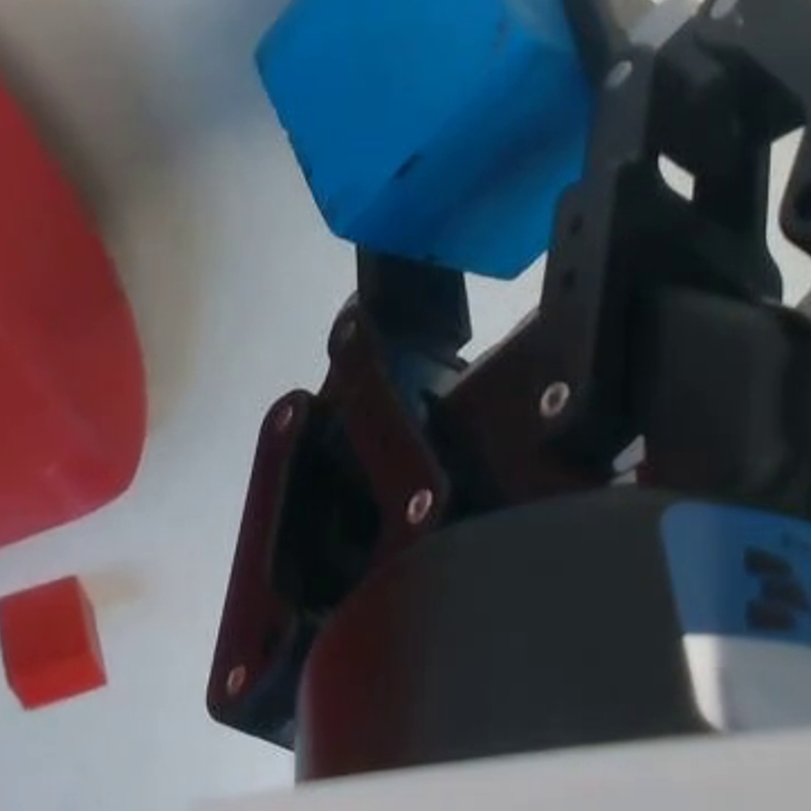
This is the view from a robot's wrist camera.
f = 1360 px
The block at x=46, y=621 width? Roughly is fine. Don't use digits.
Three centimetres.
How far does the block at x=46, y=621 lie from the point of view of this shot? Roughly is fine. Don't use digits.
Forty-six centimetres.
